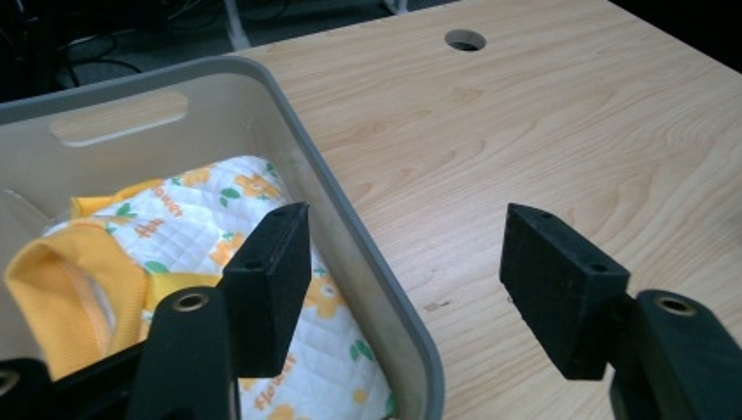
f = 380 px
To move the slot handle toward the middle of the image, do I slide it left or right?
Right
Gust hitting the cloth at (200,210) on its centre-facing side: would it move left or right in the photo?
Left
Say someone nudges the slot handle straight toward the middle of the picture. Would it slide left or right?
Right
